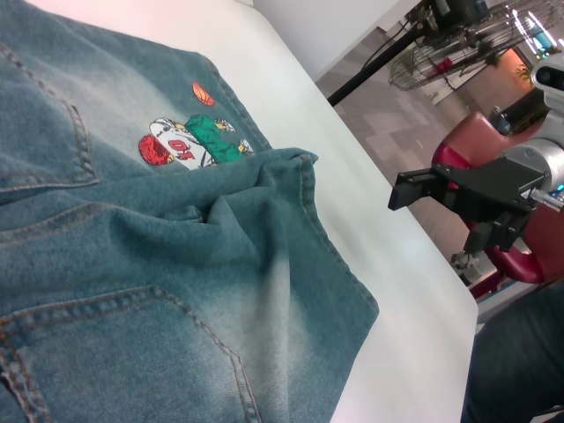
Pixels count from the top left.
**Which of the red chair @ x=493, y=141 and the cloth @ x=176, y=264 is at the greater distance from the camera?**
The red chair

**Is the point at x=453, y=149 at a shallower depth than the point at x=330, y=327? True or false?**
False

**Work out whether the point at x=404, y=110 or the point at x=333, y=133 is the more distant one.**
The point at x=404, y=110

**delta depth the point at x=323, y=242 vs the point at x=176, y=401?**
~235 mm

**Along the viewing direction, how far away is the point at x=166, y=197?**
~332 mm

